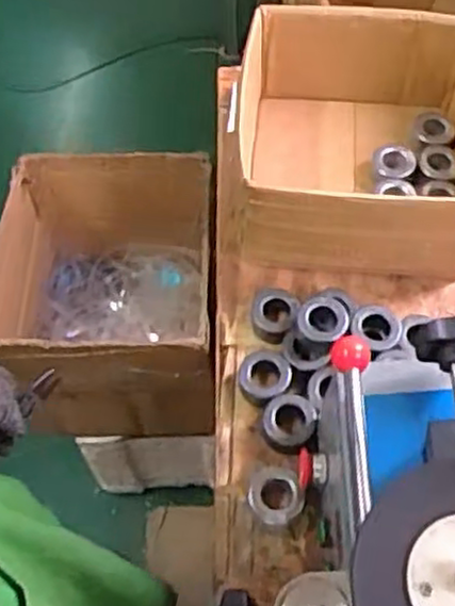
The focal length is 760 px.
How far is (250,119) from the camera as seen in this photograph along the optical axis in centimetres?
113.8

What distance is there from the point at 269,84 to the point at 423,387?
59.6 cm

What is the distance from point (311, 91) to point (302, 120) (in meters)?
0.048

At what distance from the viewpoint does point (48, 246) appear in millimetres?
1265

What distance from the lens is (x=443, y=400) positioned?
2.304ft

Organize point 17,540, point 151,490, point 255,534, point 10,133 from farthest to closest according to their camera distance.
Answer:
point 10,133 > point 151,490 > point 255,534 > point 17,540

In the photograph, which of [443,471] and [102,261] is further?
[102,261]

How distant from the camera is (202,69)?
6.895 ft

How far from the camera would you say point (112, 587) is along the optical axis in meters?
0.821

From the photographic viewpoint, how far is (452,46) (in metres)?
1.003

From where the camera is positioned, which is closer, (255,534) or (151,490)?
(255,534)

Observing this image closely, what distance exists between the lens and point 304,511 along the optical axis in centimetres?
85.1

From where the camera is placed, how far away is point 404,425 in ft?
2.293

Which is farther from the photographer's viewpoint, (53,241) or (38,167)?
(53,241)

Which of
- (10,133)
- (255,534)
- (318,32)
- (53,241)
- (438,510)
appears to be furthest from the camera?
(10,133)

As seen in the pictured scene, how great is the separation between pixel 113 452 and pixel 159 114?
1.093 meters

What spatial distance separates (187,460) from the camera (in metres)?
1.340

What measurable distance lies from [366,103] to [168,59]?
3.624ft

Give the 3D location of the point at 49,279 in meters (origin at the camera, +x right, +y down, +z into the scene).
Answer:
(-0.290, -0.040, 1.266)

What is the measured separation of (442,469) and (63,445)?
3.770 ft

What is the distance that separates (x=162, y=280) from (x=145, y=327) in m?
0.114

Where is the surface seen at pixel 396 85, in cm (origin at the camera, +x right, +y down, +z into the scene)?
(25.3, -32.5, 109.3)

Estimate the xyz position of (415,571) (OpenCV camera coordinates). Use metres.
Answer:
(0.105, 0.150, 0.432)
